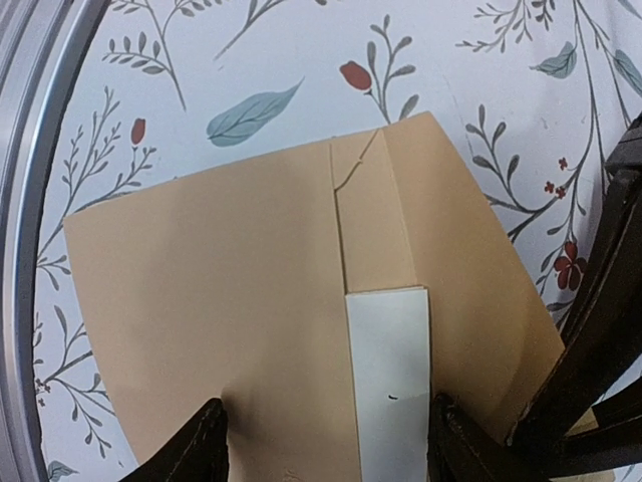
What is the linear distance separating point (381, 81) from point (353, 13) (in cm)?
2.6

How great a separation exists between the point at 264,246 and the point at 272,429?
0.185 feet

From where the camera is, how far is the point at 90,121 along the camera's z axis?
96mm

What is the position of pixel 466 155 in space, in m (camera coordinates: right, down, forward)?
(0.042, -0.025, 0.092)

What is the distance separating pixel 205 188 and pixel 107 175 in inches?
1.45

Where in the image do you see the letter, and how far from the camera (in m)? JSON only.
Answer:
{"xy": [386, 382], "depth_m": 0.089}

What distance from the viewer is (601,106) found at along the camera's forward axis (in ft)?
0.29

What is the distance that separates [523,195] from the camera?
9.2 cm

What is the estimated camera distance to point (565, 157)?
0.09 m

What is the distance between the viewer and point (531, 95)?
0.09 meters

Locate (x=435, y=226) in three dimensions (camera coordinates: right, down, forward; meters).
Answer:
(0.030, -0.003, 0.088)

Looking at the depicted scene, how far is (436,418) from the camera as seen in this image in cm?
8.4

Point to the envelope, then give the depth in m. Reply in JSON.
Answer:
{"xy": [221, 301], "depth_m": 0.095}

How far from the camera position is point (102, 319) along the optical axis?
0.10 metres

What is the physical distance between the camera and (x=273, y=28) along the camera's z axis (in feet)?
0.30

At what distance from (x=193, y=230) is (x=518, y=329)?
93mm

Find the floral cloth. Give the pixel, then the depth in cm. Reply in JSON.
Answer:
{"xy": [251, 69], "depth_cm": 9.4}
